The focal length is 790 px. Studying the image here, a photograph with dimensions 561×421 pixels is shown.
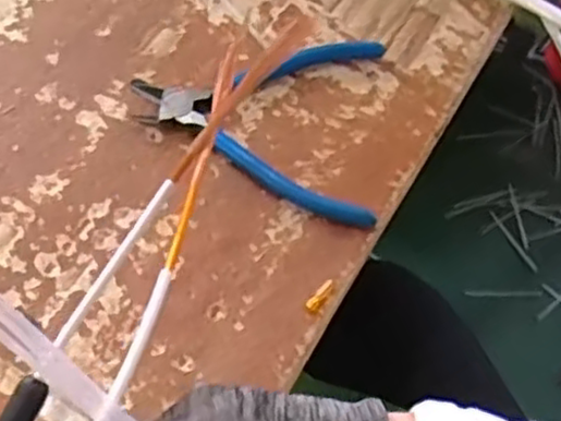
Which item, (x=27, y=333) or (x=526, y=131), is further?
(x=526, y=131)

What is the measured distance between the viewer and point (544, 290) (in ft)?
3.954

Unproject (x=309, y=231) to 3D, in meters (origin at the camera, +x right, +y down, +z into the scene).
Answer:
(0.016, 0.011, 0.421)

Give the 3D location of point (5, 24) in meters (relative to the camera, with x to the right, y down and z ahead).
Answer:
(-0.171, -0.116, 0.483)

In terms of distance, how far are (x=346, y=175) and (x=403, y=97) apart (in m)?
0.063

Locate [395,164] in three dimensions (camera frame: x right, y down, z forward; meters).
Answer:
(0.065, -0.026, 0.443)

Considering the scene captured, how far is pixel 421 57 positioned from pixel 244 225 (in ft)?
0.513

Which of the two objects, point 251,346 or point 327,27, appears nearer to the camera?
point 251,346

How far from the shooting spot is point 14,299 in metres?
0.397

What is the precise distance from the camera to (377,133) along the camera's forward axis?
453mm

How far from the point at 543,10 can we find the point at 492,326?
79.9 centimetres

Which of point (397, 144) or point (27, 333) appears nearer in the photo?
point (27, 333)

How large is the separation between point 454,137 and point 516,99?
0.126 meters

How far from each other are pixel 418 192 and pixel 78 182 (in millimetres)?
913

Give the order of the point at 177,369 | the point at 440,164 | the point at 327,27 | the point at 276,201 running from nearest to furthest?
the point at 177,369, the point at 276,201, the point at 327,27, the point at 440,164

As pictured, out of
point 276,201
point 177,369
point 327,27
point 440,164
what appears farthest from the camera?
point 440,164

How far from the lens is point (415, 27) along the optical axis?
0.492m

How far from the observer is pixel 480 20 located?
1.626ft

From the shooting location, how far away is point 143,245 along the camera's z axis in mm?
414

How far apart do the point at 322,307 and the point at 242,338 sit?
0.146 ft

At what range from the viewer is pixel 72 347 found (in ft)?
1.265

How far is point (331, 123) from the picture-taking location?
0.456m

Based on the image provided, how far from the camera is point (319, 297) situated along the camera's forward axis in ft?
1.319
